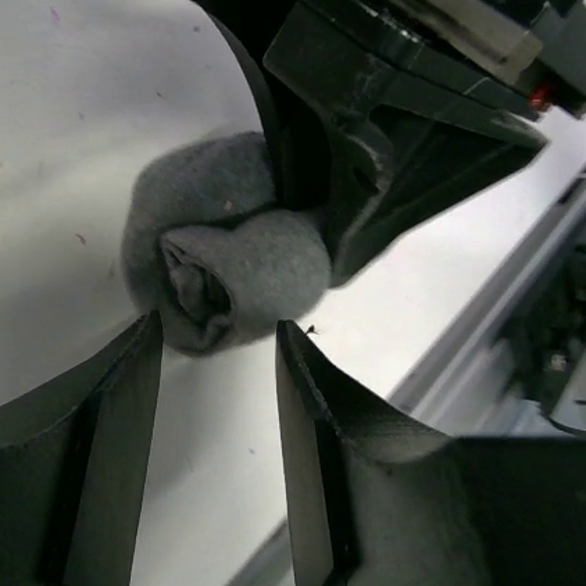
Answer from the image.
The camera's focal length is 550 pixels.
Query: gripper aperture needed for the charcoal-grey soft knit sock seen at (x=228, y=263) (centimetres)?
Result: 5.8
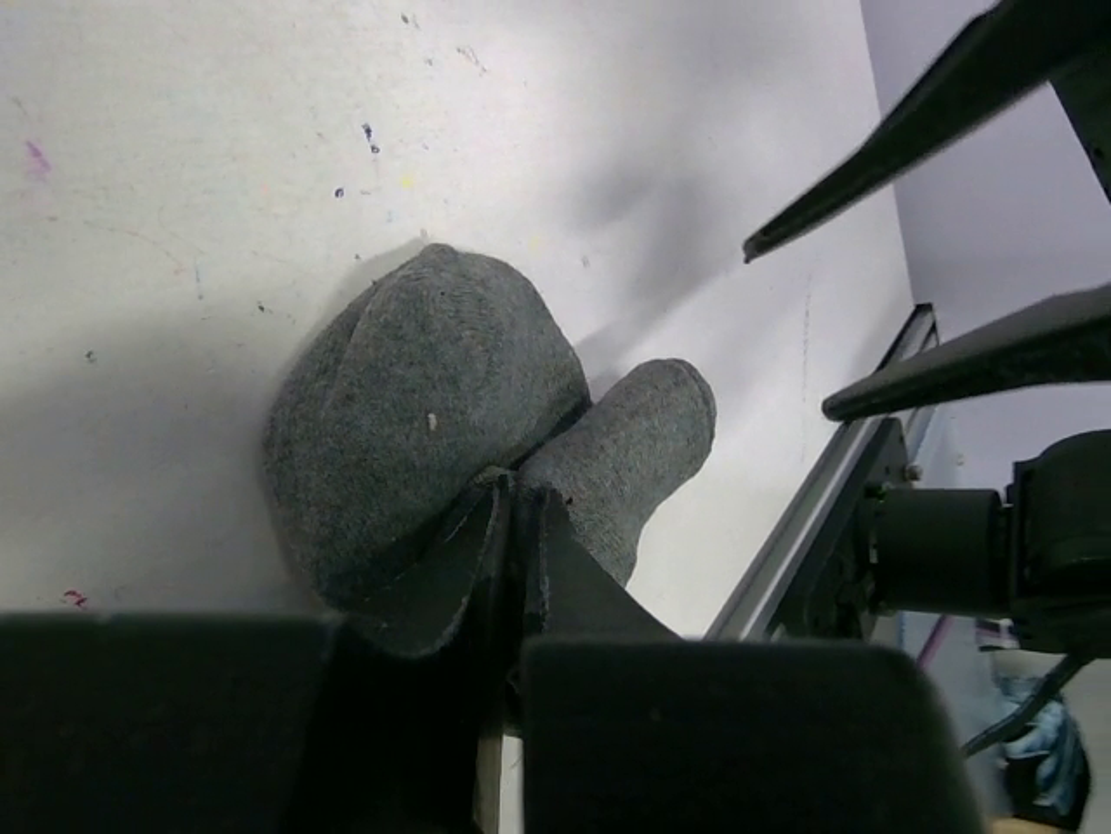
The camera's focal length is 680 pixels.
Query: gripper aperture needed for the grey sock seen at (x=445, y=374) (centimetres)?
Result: 4.0
